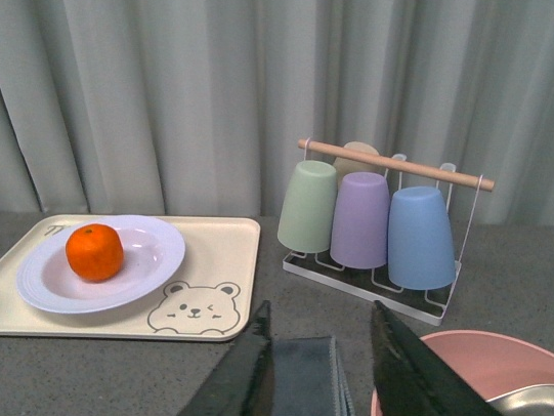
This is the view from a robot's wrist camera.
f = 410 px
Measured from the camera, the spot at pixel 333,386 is 41.4 centimetres away.
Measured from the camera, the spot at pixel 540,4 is 57.6 centimetres away.
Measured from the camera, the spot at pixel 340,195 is 50.9 centimetres away.
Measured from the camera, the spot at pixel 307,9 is 58.5 centimetres away.
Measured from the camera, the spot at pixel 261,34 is 62.0 centimetres away.
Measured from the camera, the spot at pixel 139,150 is 67.9 centimetres away.
